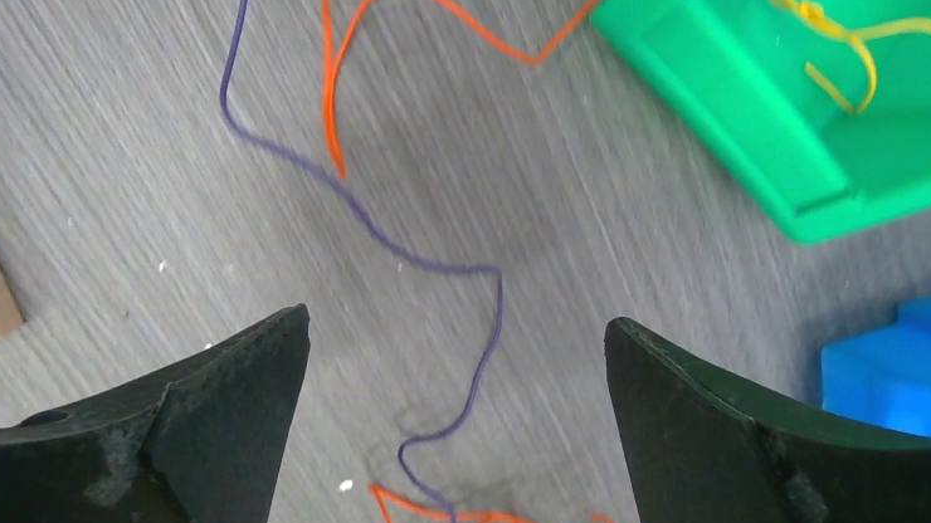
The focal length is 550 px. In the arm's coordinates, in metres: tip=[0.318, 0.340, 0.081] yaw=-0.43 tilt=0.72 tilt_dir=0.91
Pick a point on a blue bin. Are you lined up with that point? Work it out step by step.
Blue bin: pixel (907, 375)
Spot straight below the gripper: (424, 273)
Gap right in the picture ≈ 0.176 m
Gap up in the picture ≈ -0.035 m
Picture right, in the arm's axes = (cos(yaw), sin(yaw)) = (cos(-0.43), sin(-0.43)) = (0.909, -0.417)
Picture up, in the arm's axes = (-sin(yaw), cos(yaw)) = (0.417, 0.909)
Move = gap right × picture right + gap up × picture up = 0.176 × (0.909, -0.417) + (-0.035) × (0.417, 0.909) = (0.145, -0.105) m
Target = tip + move = (0.318, 0.340) + (0.145, -0.105) = (0.463, 0.235) m
Length of the move = √(0.145² + (-0.105)²) = 0.179 m
Lined up (within 0.02 m)? 0.179 ≥ 0.02, so no
